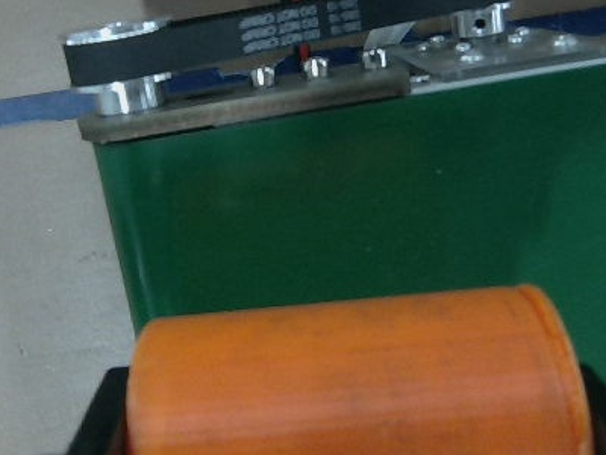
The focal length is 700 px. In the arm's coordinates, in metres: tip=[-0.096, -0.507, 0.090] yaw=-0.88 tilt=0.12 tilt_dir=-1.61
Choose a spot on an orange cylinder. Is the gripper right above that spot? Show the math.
Orange cylinder: at (353, 389)
Where the gripper would land: (300, 239)
Offset right in the image ~ -0.005 m (as if seen from straight overhead; perspective puts the point's pixel right of the landing spot)
Offset up in the image ~ 0.025 m (as if seen from straight overhead; perspective puts the point's pixel below the landing spot)
Image right, in the arm's axes = (cos(yaw), sin(yaw)) = (cos(-0.88), sin(-0.88)) = (0.637, -0.771)
Image up, in the arm's axes = (-sin(yaw), cos(yaw)) = (0.771, 0.637)
Move = offset right * image right + offset up * image up = -0.005 * (0.637, -0.771) + 0.025 * (0.771, 0.637) = (0.016, 0.020) m
Goal = tip + move = (-0.096, -0.507) + (0.016, 0.020) = (-0.080, -0.487) m
Distance to move = sqrt(0.016**2 + 0.020**2) = 0.026 m
Lined up (within 0.02 m)? 0.026 >= 0.02, so no
